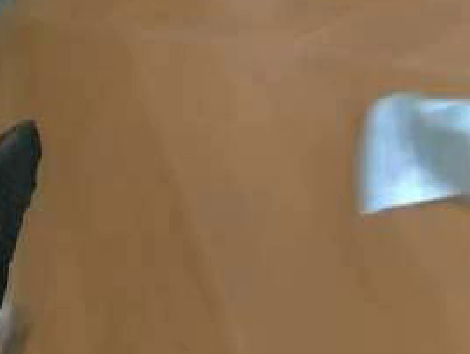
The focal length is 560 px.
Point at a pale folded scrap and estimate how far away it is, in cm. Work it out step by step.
Pixel: (432, 149)
Opposite edges: (434, 98), (434, 201)
Size in the image = 201 - 98 = 103 px
Physical size ≈ 7.5 cm
Distance = focal length * physical size / size in the image = 560 * 7.5 / 103 = 40.8 cm
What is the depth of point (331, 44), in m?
0.520
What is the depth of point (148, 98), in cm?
52.6
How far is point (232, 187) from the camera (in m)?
0.439
